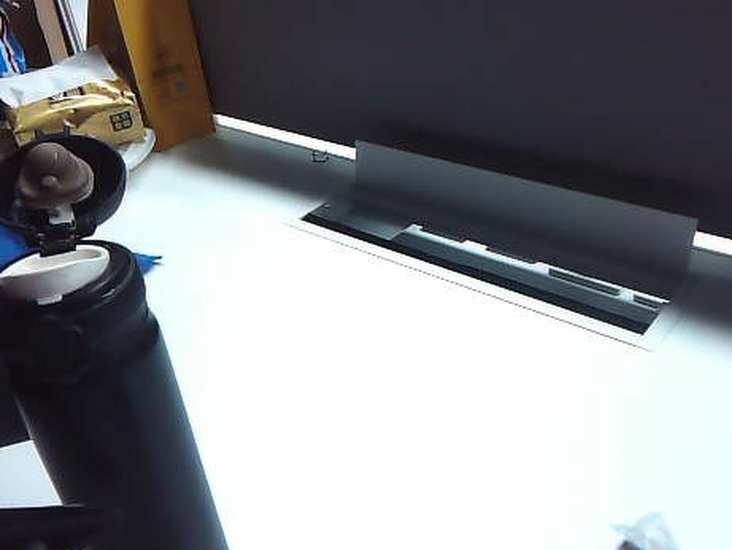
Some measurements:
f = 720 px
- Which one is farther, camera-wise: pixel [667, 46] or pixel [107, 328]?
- Pixel [667, 46]
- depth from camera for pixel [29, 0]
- 0.939 m
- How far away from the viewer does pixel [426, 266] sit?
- 0.660 m
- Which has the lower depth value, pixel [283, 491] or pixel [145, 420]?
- Pixel [145, 420]
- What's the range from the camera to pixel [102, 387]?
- 0.299 m
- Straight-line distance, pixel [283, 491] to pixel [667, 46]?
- 0.438 m
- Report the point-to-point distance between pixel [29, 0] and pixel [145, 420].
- 0.815 m
